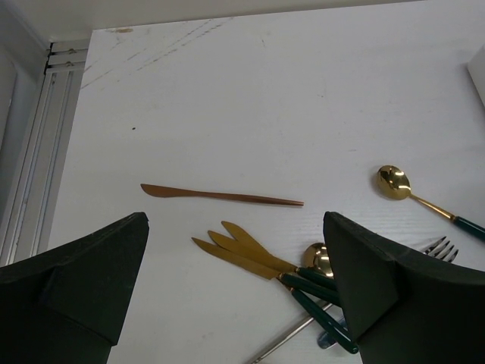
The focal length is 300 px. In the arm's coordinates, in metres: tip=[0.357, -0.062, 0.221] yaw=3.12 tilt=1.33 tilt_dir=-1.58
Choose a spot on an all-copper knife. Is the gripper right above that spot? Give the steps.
All-copper knife: at (221, 196)
Spot straight below the gripper: (250, 278)
Gap right in the image ≈ -0.036 m
Gap up in the image ≈ 0.100 m
Image right, in the arm's axes = (cos(yaw), sin(yaw)) = (cos(3.12), sin(3.12)) = (-1.000, 0.022)
Image up, in the arm's axes = (-sin(yaw), cos(yaw)) = (-0.022, -1.000)
Move = gap right × image right + gap up × image up = -0.036 × (-1.000, 0.022) + 0.100 × (-0.022, -1.000) = (0.034, -0.101) m
Goal = tip + move = (0.357, -0.062) + (0.034, -0.101) = (0.391, -0.163) m
Distance to move = √(0.034² + (-0.101)²) = 0.107 m
Lined up (within 0.02 m)? 0.107 ≥ 0.02, so no
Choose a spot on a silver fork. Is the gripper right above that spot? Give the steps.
Silver fork: at (439, 245)
Spot straight below the gripper: (250, 278)
Gap right in the image ≈ 0.217 m
Gap up in the image ≈ 0.032 m
Image right, in the arm's axes = (cos(yaw), sin(yaw)) = (cos(3.12), sin(3.12)) = (-1.000, 0.022)
Image up, in the arm's axes = (-sin(yaw), cos(yaw)) = (-0.022, -1.000)
Move = gap right × image right + gap up × image up = 0.217 × (-1.000, 0.022) + 0.032 × (-0.022, -1.000) = (-0.218, -0.027) m
Goal = tip + move = (0.357, -0.062) + (-0.218, -0.027) = (0.139, -0.089) m
Distance to move = √((-0.218)² + (-0.027)²) = 0.220 m
Lined up (within 0.02 m)? 0.220 ≥ 0.02, so no
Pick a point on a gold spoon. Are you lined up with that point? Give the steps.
Gold spoon: at (394, 183)
Spot straight below the gripper: (250, 278)
Gap right in the image ≈ 0.174 m
Gap up in the image ≈ 0.104 m
Image right, in the arm's axes = (cos(yaw), sin(yaw)) = (cos(3.12), sin(3.12)) = (-1.000, 0.022)
Image up, in the arm's axes = (-sin(yaw), cos(yaw)) = (-0.022, -1.000)
Move = gap right × image right + gap up × image up = 0.174 × (-1.000, 0.022) + 0.104 × (-0.022, -1.000) = (-0.176, -0.100) m
Goal = tip + move = (0.357, -0.062) + (-0.176, -0.100) = (0.181, -0.162) m
Distance to move = √((-0.176)² + (-0.100)²) = 0.202 m
Lined up (within 0.02 m)? 0.202 ≥ 0.02, so no
